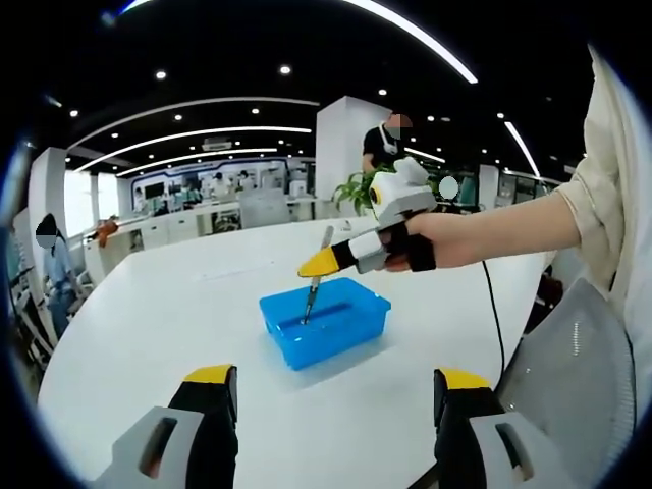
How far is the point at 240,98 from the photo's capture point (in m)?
2.567

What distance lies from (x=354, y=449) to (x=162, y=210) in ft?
18.934

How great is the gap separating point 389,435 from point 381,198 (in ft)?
0.892

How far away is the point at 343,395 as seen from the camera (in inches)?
8.52

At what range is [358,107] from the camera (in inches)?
105.22

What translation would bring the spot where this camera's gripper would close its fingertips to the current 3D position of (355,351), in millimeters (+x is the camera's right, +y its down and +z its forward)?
(21, 65, 172)

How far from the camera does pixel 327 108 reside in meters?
2.982

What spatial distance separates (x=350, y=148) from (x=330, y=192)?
2.593 feet

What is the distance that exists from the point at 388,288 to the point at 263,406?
355 mm

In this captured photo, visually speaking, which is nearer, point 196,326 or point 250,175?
point 196,326

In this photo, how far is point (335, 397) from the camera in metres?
0.213

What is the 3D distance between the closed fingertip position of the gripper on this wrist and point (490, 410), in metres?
0.084

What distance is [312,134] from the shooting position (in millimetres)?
4537

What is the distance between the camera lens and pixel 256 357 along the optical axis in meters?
0.267

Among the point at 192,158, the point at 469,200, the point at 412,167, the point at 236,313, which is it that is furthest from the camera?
the point at 192,158

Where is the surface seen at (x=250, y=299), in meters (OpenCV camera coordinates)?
(-0.181, 0.071, 0.415)

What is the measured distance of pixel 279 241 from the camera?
823mm

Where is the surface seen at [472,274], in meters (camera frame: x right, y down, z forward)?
(0.393, 0.029, 0.543)

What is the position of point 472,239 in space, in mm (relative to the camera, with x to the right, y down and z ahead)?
(146, -27, 201)

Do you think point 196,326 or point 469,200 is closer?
point 196,326

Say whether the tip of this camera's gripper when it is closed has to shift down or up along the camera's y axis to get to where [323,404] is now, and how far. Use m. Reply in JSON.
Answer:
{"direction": "down", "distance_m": 0.098}

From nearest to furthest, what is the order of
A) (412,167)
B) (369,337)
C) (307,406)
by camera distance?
(307,406)
(412,167)
(369,337)

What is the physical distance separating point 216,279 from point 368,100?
3840 mm

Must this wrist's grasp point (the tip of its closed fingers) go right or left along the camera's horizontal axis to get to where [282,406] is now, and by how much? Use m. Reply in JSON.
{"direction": "left", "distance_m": 0.065}

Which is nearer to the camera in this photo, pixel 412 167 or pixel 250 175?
pixel 412 167

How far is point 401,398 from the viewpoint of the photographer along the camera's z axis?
20.7 cm

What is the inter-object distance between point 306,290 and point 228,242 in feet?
2.101
